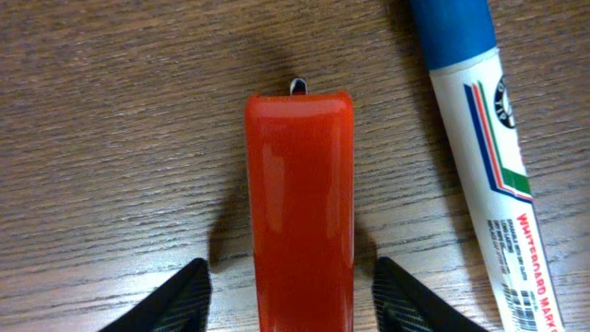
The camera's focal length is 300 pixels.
Distance from the fingertips to the blue-capped marker at 454,21: 3.2 inches.
